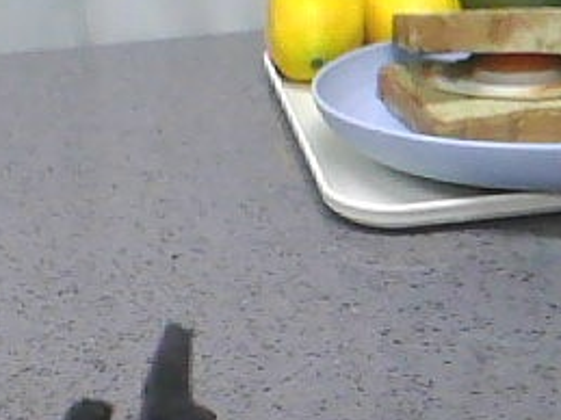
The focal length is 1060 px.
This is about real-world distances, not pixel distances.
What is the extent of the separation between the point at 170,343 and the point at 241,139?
47.0cm

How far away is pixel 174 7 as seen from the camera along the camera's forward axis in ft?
2.566

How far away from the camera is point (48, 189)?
0.556 metres

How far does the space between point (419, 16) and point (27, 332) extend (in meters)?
0.242

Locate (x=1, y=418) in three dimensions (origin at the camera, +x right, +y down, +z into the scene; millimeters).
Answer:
(-100, 76, 373)

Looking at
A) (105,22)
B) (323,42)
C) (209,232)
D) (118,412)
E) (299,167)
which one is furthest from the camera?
(105,22)

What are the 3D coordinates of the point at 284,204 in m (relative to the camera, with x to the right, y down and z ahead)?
(0.002, -0.003, 0.527)

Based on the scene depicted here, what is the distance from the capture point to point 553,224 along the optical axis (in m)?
0.497

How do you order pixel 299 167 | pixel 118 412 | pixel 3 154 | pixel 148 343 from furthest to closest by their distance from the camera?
pixel 3 154 → pixel 299 167 → pixel 148 343 → pixel 118 412

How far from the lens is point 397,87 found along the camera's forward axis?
1.901ft

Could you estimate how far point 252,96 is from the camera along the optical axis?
2.211 ft

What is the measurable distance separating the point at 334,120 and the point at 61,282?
0.155m

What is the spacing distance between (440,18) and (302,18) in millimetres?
143

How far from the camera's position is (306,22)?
0.647 metres

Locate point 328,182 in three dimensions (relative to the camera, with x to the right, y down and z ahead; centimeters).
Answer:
(2.3, -1.3, 53.9)

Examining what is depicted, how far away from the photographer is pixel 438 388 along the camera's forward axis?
0.384m

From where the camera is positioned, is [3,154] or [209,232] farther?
[3,154]

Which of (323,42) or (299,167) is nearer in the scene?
(299,167)

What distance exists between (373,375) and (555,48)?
0.210m

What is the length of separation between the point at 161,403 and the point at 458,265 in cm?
35.9

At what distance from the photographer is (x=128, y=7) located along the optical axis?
776mm

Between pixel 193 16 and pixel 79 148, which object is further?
pixel 193 16

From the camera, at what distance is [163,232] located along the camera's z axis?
1.651 feet
